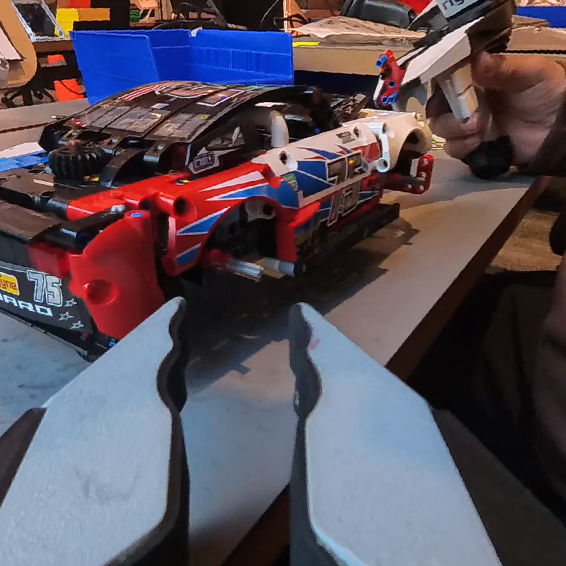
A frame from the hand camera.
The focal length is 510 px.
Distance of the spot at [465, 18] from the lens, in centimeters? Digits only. 44.8
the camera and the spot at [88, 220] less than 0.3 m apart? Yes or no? Yes.
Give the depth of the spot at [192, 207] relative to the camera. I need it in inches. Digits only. 6.8
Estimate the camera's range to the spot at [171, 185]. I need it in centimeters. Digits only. 18.1
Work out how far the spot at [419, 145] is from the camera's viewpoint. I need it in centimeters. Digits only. 32.7
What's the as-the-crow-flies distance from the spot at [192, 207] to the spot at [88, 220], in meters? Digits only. 0.038
